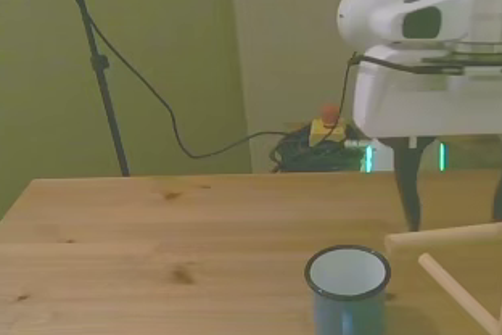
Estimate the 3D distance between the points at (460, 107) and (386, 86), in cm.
7.0
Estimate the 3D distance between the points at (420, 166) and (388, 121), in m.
0.055
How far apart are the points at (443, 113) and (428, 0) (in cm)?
9.2
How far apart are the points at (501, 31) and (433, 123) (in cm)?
9.0
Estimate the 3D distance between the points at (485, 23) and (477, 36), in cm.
1.1
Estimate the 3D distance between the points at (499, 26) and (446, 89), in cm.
6.5
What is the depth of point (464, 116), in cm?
54.6
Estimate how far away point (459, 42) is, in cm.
50.4
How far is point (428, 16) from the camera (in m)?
0.496
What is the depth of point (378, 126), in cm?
53.6
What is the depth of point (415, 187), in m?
0.570
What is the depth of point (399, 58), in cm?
51.1
